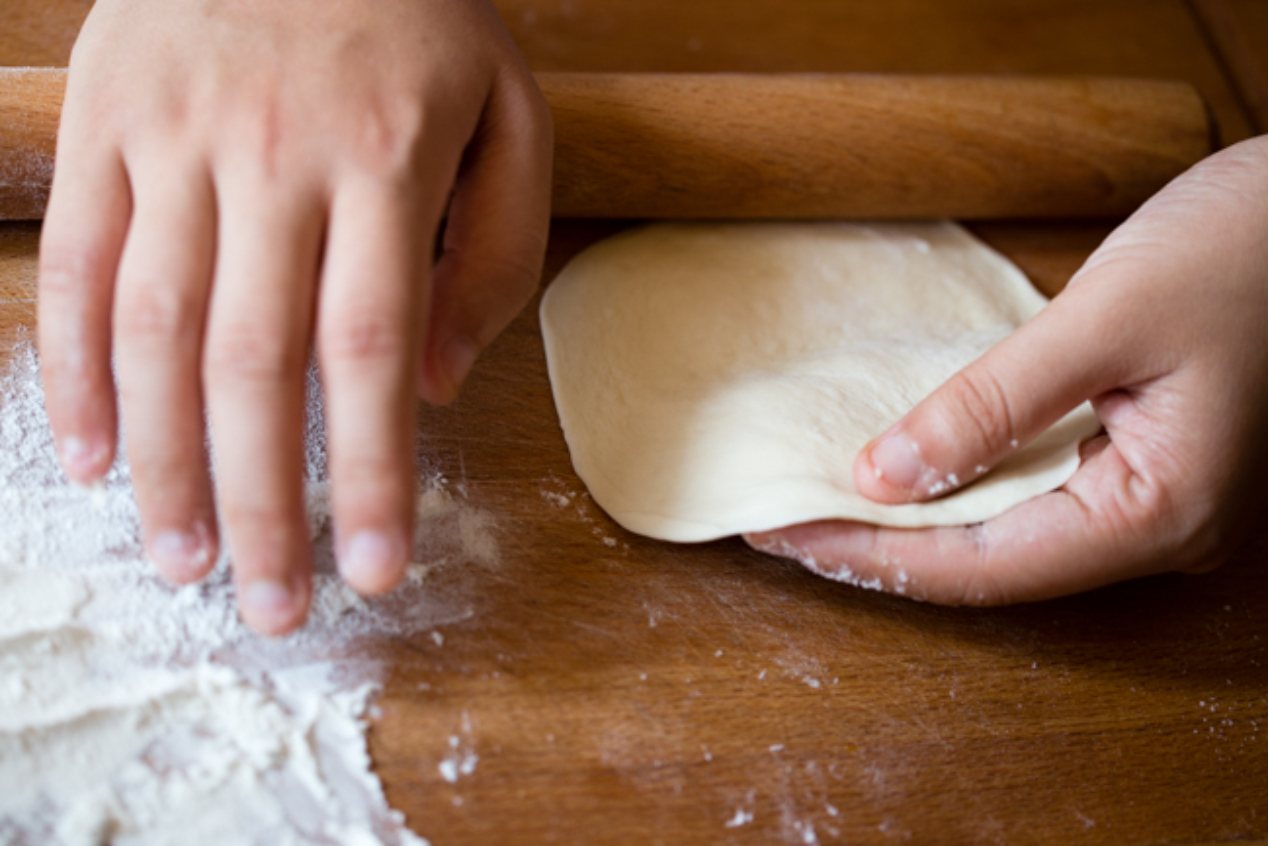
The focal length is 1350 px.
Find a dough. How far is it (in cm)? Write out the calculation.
Location: (776, 368)
Edge pixels: (553, 380), (1089, 407)
Span in pixels = √((1089 − 553)² + (407 − 380)²) = 537 px
Real span ≈ 10.3 cm
Distance from the camera = focal length × real span ÷ span in pixels = 1350 × 10.3 ÷ 537 = 25.9 cm
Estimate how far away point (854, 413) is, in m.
0.244
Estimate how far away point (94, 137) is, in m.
0.209
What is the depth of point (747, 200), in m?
0.281
